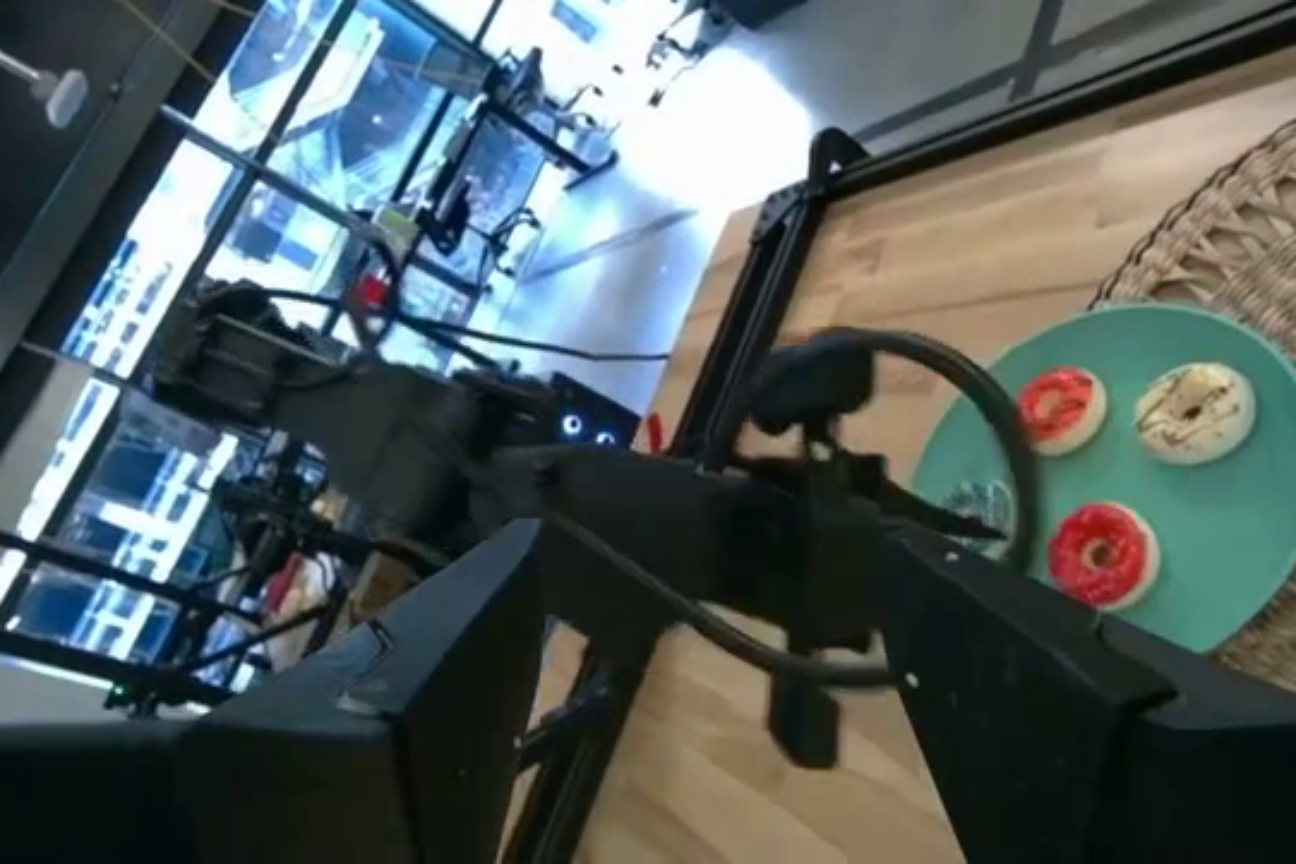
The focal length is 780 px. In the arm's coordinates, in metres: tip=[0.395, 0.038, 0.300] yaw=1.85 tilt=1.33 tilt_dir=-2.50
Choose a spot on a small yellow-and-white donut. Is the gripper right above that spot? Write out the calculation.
Small yellow-and-white donut: pixel (1196, 409)
Spot straight below the gripper: right of the picture
Offset right in the picture ≈ 0.006 m (measured parallel to the ground, though from here the point appears left of the landing spot)
Offset up in the picture ≈ 0.190 m
Picture right, in the arm's axes = (cos(yaw), sin(yaw)) = (cos(1.85), sin(1.85)) = (-0.276, 0.961)
Picture up, in the arm's axes = (-sin(yaw), cos(yaw)) = (-0.961, -0.276)
Move = offset right · picture right + offset up · picture up = 0.006 · (-0.276, 0.961) + 0.190 · (-0.961, -0.276) = (-0.184, -0.047) m
Target = tip + move = (0.395, 0.038) + (-0.184, -0.047) = (0.211, -0.009) m
Distance to move = √((-0.184)² + (-0.047)²) = 0.190 m
Lined up (within 0.02 m)? 0.190 ≥ 0.02, so no
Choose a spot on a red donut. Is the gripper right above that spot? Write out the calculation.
Red donut: pixel (1105, 555)
Spot straight below the gripper: right of the picture
Offset right in the picture ≈ -0.056 m
Offset up in the picture ≈ 0.144 m
Picture right, in the arm's axes = (cos(yaw), sin(yaw)) = (cos(1.85), sin(1.85)) = (-0.276, 0.961)
Picture up, in the arm's axes = (-sin(yaw), cos(yaw)) = (-0.961, -0.276)
Move = offset right · picture right + offset up · picture up = -0.056 · (-0.276, 0.961) + 0.144 · (-0.961, -0.276) = (-0.123, -0.094) m
Target = tip + move = (0.395, 0.038) + (-0.123, -0.094) = (0.272, -0.056) m
Distance to move = √((-0.123)² + (-0.094)²) = 0.155 m
Lined up (within 0.02 m)? 0.155 ≥ 0.02, so no
